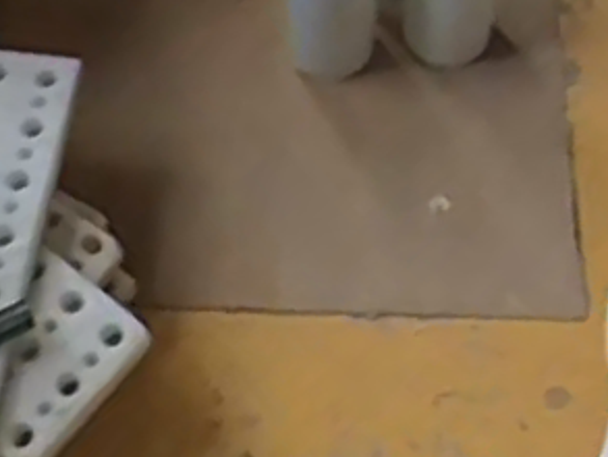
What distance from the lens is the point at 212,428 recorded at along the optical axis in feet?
4.769

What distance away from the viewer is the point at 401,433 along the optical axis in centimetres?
148.8

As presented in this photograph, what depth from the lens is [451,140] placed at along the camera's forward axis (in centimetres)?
157.0

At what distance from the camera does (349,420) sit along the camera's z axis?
1.487 meters

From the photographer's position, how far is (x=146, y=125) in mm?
1774

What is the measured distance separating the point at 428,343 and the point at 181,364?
0.296 meters

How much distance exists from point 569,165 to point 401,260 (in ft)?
0.819

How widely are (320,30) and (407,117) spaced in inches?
6.34

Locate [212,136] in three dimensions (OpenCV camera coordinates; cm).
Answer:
(-12.9, -13.0, 172.5)

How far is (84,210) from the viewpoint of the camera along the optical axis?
4.579 feet

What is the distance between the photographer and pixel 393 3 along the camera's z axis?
1592mm

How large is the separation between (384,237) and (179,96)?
0.374 m

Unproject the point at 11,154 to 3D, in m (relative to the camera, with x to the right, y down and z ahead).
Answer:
(-0.324, -0.081, 1.343)

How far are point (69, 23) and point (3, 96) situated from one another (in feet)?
1.362

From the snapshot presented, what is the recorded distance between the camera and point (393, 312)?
155.9 centimetres

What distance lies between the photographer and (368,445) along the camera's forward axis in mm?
1483

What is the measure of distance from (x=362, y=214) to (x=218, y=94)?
0.274 meters

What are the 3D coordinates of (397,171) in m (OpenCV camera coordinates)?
(0.119, -0.074, 1.586)
